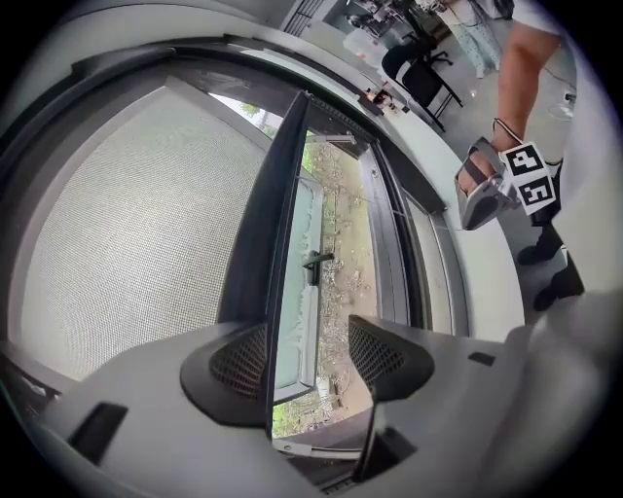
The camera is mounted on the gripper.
As for pixel <302, 231> and pixel <384, 214>, the farther away is pixel <302, 231>.
The direct distance between pixel <212, 236> and pixel <302, 231> works out to 30cm.
The camera sees pixel <410, 147> at a depth of 102cm.
Along the camera's viewing axis, pixel <231, 154> is 38cm out.
Along the optical axis, pixel <439, 287> is offset behind pixel <212, 236> by 36cm.
